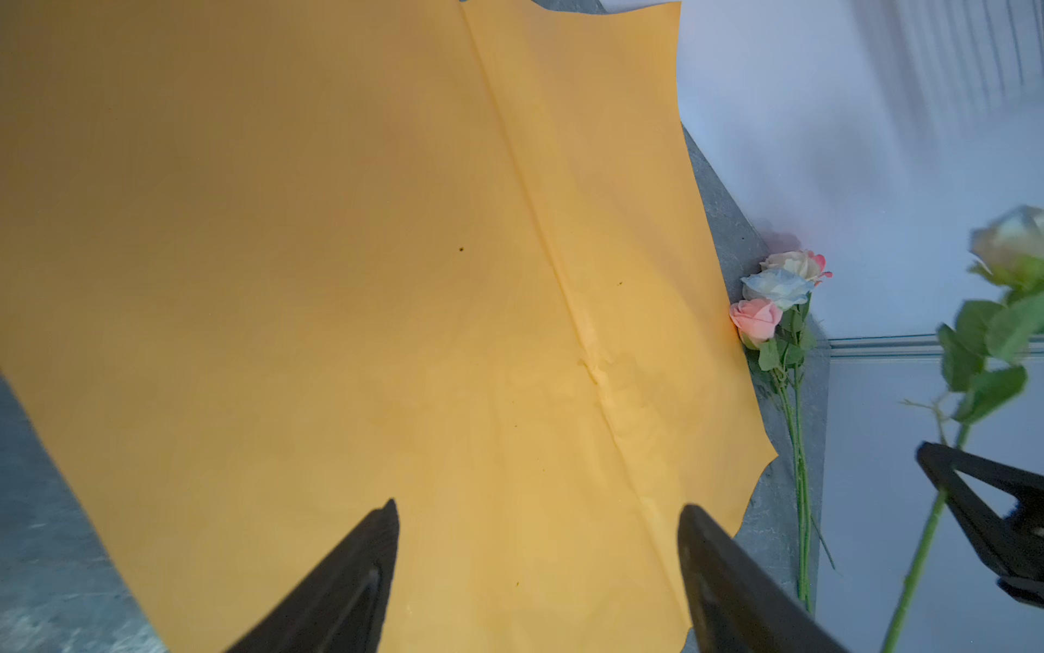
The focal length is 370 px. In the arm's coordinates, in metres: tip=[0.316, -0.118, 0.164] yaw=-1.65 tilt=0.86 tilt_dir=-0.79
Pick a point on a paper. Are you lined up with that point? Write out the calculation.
Paper: pixel (360, 277)
Going straight down, the gripper lands at: (364, 448)
Error right in the image ≈ -0.008 m
Error up in the image ≈ 0.094 m
Image right, in the arm's axes = (cos(yaw), sin(yaw)) = (cos(-1.65), sin(-1.65)) = (-0.079, -0.997)
Image up, in the arm's axes = (-sin(yaw), cos(yaw)) = (0.997, -0.079)
Move = error right * image right + error up * image up = -0.008 * (-0.079, -0.997) + 0.094 * (0.997, -0.079) = (0.094, 0.001) m
Target = tip + move = (0.316, -0.118) + (0.094, 0.001) = (0.410, -0.117) m
Length of the move = sqrt(0.094^2 + 0.001^2) = 0.094 m
Lined up (within 0.02 m)? 0.094 >= 0.02, so no
